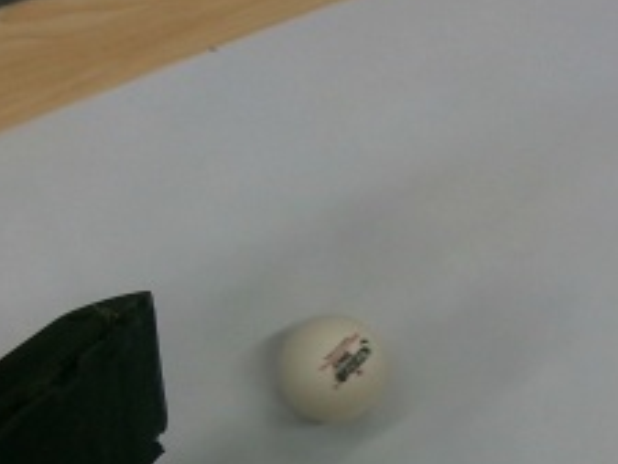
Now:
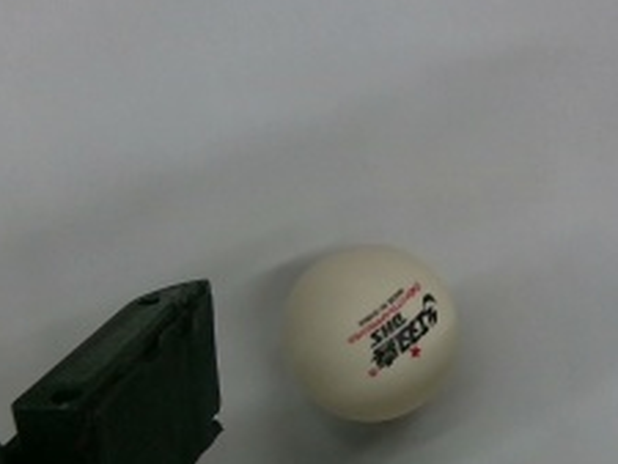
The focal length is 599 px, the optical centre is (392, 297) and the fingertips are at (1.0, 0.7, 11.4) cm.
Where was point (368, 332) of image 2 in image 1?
[331, 363]
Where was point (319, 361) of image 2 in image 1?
[301, 384]
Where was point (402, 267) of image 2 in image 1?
[348, 325]
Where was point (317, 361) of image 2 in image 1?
[299, 384]
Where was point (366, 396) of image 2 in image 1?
[331, 403]
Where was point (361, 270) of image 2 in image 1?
[323, 329]
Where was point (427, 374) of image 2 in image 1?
[369, 387]
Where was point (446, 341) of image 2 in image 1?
[377, 365]
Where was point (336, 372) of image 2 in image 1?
[311, 389]
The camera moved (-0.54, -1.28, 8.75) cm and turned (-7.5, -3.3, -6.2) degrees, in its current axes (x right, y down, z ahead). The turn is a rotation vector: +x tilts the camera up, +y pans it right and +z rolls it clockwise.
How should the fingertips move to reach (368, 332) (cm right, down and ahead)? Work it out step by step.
Match in image 1: (331, 363)
Lens distortion: small
Without the rotation = (331, 363) rotated by (7.5, 3.3, 6.2) degrees = (363, 279)
Shift in y = 279 - 332 = -53 px
Pixels from centre = 279 - 297 = -18 px
Depth = (focal length × move down - pixels from centre × move ahead) / shift = (599 × (-1.28) - (-18) × 8.75) / (-53) = (-766.72 - (-157.5)) / (-53) = -609.22 / (-53) = 11.5 cm
Right of the camera = (x - centre x) × depth / focal length = (368 - 392) × 11.5 / 599 = -0.5 cm
Down from the camera = (y - centre y) × depth / focal length = (332 - 297) × 11.5 / 599 = 0.7 cm
Offset = (right, down, depth) - fingertips = (-0.5, 0.7, 11.5) - (1.0, 0.7, 11.4) = (-1.5, 0.0, 0.1) cm
Between the fingers? yes
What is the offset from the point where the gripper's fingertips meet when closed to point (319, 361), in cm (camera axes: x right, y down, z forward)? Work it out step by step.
Match in image 1: (301, 384)
Lens distortion: small
Without the rotation = (301, 384) rotated by (7.5, 3.3, 6.2) degrees = (332, 296)
Shift in y = 296 - 361 = -65 px
Pixels from centre = 296 - 297 = -1 px
Depth = (focal length × move down - pixels from centre × move ahead) / shift = (599 × (-1.28) - (-1) × 8.75) / (-65) = (-766.72 - (-8.75)) / (-65) = -757.97 / (-65) = 11.7 cm
Right of the camera = (x - centre x) × depth / focal length = (319 - 392) × 11.7 / 599 = -1.4 cm
Down from the camera = (y - centre y) × depth / focal length = (361 - 297) × 11.7 / 599 = 1.3 cm
Offset = (right, down, depth) - fingertips = (-1.4, 1.3, 11.7) - (1.0, 0.7, 11.4) = (-2.4, 0.6, 0.3) cm
Between the fingers? maybe
